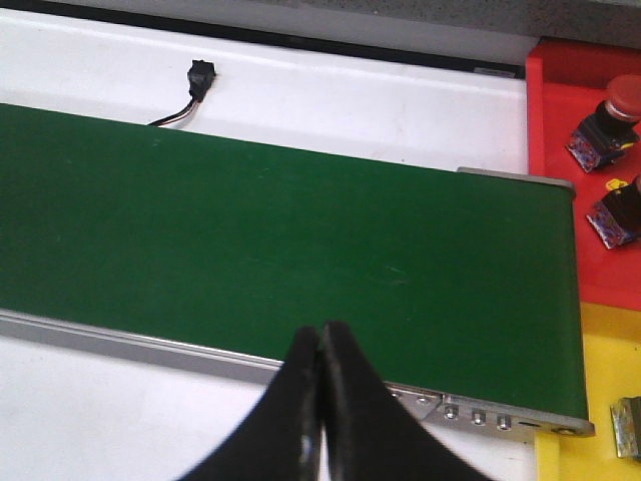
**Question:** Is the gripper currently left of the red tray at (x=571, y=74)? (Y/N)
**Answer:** Y.

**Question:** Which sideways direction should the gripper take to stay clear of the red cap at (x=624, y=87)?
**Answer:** left

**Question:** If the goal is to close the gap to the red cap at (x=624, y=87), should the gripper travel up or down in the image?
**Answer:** up

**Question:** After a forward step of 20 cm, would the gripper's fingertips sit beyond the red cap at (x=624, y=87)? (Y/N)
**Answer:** N.

